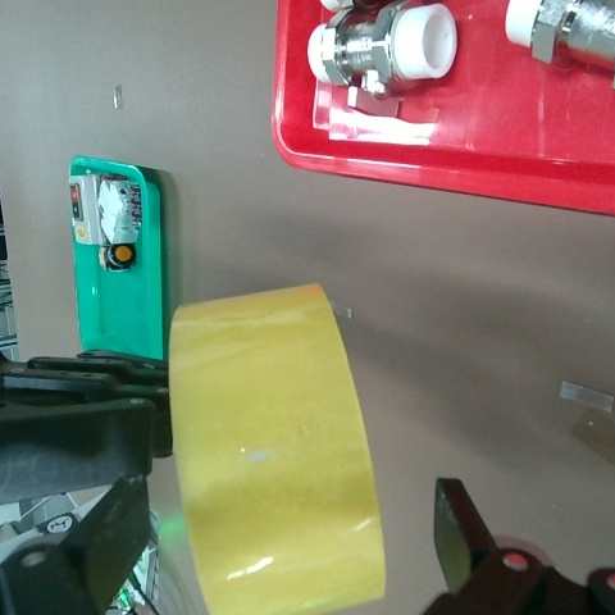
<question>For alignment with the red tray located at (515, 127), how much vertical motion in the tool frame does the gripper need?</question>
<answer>155 mm up</answer>
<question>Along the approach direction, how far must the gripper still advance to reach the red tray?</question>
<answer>160 mm</answer>
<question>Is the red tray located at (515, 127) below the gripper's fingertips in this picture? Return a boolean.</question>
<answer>false</answer>
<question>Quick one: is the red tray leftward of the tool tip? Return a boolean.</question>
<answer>false</answer>
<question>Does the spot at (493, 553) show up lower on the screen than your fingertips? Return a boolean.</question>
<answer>true</answer>
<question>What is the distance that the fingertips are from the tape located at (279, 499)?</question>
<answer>6 mm</answer>
